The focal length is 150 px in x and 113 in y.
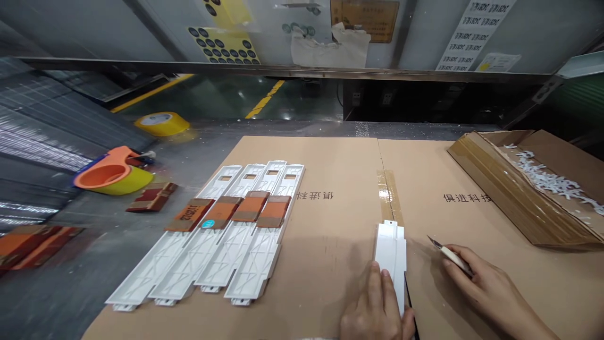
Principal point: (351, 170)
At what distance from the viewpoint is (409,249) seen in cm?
28.3

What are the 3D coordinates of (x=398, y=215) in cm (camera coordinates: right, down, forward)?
(10.3, 13.1, 32.7)

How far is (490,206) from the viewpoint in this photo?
350mm

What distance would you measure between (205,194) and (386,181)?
1.414ft

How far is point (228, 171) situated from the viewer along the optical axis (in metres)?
0.396

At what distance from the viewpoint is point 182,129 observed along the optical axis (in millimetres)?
521

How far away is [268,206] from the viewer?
1.022 feet

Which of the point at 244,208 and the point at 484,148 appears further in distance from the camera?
the point at 484,148

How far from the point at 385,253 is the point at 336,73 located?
0.599 m

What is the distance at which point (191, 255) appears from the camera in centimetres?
27.0

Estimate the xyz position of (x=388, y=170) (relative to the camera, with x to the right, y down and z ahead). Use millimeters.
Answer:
(101, 2, 407)

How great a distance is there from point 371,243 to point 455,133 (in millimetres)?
569

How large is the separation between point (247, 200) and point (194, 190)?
0.171 m

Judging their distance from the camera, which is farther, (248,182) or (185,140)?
(185,140)

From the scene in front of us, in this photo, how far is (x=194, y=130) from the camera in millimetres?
524

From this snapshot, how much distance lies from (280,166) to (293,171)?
4.6 cm

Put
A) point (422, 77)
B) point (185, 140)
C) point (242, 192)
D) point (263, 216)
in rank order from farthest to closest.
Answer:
point (185, 140), point (422, 77), point (242, 192), point (263, 216)

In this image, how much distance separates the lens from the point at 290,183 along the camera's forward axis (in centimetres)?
37.2

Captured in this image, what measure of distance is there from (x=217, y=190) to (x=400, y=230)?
42.8 centimetres

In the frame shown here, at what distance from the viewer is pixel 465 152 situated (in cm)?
41.3

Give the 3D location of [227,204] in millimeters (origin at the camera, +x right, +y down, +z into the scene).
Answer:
(-255, 95, 310)

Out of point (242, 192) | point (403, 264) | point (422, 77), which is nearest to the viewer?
point (403, 264)

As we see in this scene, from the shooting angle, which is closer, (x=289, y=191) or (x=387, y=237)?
(x=387, y=237)
